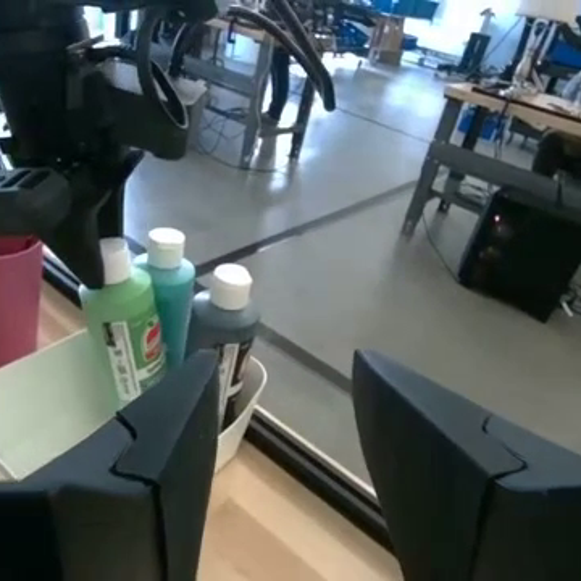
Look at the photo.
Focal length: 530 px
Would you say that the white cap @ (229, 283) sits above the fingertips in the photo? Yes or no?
yes
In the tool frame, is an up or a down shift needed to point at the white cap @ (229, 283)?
down
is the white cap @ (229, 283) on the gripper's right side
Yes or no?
no
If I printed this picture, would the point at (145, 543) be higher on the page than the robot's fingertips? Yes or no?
no
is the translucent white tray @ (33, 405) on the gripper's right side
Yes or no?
no
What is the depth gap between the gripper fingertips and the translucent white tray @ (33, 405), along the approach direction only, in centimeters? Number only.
24.8
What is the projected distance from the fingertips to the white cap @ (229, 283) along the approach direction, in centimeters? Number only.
24.0
